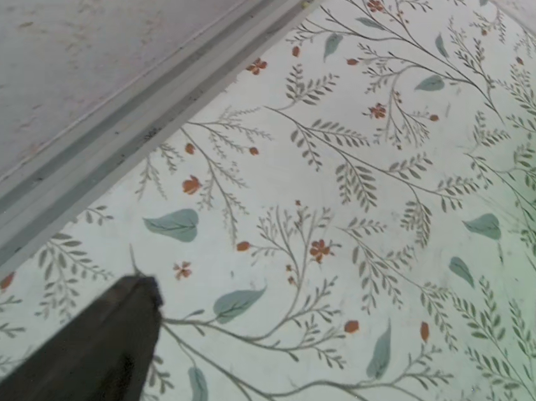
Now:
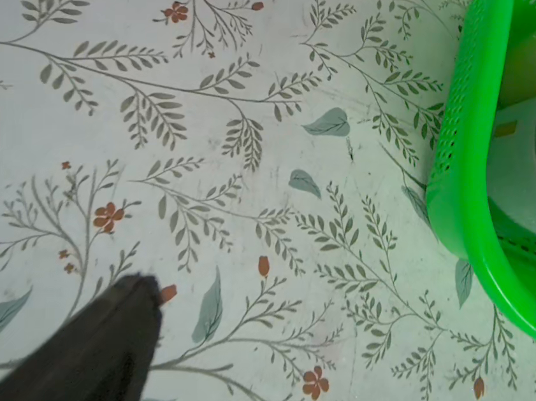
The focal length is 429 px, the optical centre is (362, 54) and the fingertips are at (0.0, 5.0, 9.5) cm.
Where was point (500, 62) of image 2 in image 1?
out of view
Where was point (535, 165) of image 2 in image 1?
out of view
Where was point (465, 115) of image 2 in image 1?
out of view
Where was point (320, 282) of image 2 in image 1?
[469, 365]
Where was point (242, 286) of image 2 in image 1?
[407, 343]
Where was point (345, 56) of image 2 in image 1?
[499, 172]
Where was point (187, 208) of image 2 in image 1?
[372, 261]
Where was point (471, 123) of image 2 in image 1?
out of view
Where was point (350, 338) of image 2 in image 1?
out of view
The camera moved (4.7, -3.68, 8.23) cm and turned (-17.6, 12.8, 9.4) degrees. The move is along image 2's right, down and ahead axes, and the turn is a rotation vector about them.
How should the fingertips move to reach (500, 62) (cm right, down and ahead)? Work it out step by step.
Same point in image 1: out of view, so can't triangulate
Estimated depth ~ 22.7 cm
Right of the camera = (x - centre x) * depth / focal length = (500 - 362) * 22.7 / 429 = 7.3 cm
Down from the camera = (y - centre y) * depth / focal length = (62 - 54) * 22.7 / 429 = 0.4 cm
Offset = (right, down, depth) - fingertips = (7.3, 0.4, 22.7) - (0.0, 5.0, 9.5) = (7.3, -4.6, 13.2) cm
Between the fingers? no
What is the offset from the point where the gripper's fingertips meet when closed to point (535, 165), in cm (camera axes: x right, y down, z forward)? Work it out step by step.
Same point in image 1: out of view, so can't triangulate
Estimated depth ~ 22.5 cm
Right of the camera ~ 9.2 cm
Down from the camera ~ 5.5 cm
Offset = (right, down, depth) - fingertips = (9.2, 5.5, 22.5) - (0.0, 5.0, 9.5) = (9.2, 0.5, 13.0) cm
Between the fingers? no
